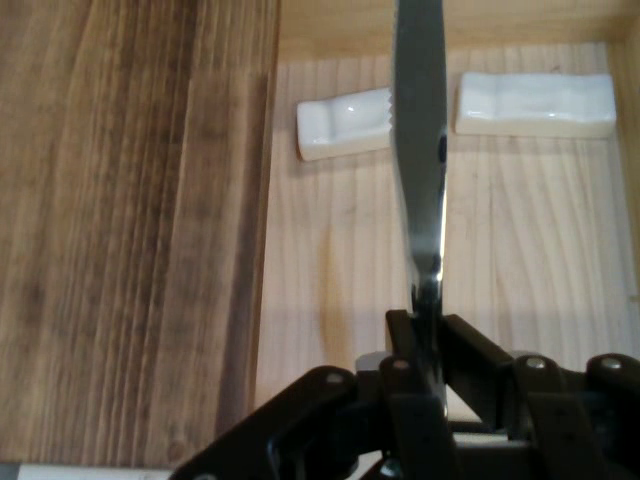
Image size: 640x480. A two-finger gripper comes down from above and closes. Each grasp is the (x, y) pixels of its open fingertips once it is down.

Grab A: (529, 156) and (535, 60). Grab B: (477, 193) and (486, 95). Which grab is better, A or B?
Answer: A

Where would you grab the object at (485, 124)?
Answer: [[531, 147], [533, 67]]

